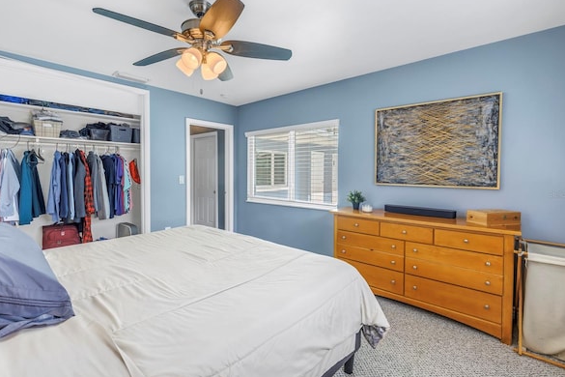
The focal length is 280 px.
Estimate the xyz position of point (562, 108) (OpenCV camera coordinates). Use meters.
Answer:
(2.23, -0.63, 2.34)

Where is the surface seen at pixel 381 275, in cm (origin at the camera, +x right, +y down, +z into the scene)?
(100, 88, 287)

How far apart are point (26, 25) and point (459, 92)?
387cm

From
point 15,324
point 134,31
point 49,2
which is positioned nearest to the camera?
point 15,324

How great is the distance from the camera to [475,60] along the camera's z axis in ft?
8.95

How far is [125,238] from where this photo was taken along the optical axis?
94.5 inches

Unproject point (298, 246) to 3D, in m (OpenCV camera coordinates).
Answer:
(0.24, 0.87, 4.19)

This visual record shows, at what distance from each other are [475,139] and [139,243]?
10.2ft

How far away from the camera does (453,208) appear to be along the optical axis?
112 inches

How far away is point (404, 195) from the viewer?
317 cm

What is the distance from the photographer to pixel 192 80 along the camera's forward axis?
368 cm

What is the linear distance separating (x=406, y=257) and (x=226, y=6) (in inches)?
98.0

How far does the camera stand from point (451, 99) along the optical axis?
9.31ft

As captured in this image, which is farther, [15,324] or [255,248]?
[255,248]

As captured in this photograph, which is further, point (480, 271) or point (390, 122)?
point (390, 122)

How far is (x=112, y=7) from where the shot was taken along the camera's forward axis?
205 cm

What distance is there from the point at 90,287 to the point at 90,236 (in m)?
2.29

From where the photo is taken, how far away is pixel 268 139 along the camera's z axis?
4.57 m

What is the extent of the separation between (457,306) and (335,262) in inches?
55.2

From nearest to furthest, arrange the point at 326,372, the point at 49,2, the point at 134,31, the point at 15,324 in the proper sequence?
the point at 15,324, the point at 326,372, the point at 49,2, the point at 134,31

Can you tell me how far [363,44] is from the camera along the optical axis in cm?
266

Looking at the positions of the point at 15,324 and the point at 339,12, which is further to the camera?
the point at 339,12

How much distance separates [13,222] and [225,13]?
2.97 meters
